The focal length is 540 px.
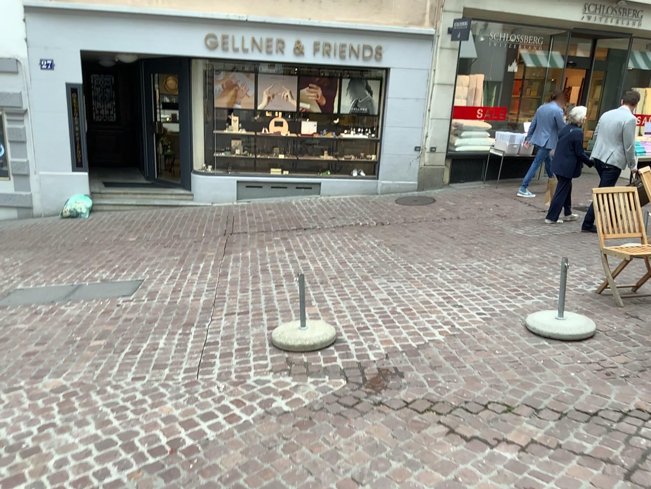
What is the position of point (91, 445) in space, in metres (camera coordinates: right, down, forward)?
(-1.10, 0.97, 2.62)

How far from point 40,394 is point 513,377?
2765 millimetres

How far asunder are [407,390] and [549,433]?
0.77m

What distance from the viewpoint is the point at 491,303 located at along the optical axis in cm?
441

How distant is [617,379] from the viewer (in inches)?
122

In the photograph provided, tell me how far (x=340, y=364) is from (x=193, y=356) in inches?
39.3

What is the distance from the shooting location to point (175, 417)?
286 cm

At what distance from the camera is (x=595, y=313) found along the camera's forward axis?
13.6 ft

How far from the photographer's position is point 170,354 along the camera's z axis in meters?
3.68

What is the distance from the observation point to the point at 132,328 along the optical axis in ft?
13.8

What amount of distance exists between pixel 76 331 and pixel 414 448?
2906 mm

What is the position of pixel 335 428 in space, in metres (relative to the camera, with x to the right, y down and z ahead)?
(0.08, 0.91, 2.70)

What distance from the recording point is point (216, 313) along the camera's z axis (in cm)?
444

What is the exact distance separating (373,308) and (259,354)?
3.76ft

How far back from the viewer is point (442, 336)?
12.4 ft

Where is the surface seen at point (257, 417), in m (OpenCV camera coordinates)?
(-0.33, 0.90, 2.83)

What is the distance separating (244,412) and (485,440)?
123 centimetres

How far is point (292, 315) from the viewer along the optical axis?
14.0 ft
